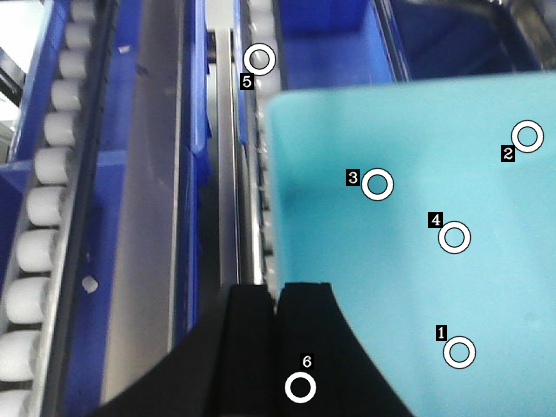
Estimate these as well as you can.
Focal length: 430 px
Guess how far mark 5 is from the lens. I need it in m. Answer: ~0.364 m
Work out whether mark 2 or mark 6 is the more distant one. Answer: mark 2
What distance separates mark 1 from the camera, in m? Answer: ~0.262 m
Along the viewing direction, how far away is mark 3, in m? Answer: ~0.306 m
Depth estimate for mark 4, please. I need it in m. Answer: ~0.293 m
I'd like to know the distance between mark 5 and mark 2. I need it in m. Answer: ~0.208 m
